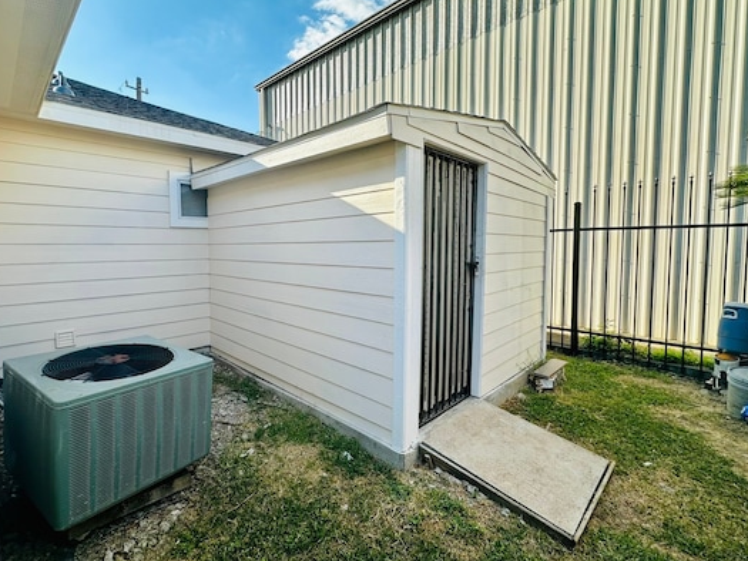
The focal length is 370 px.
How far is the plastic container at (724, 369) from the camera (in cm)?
367.6
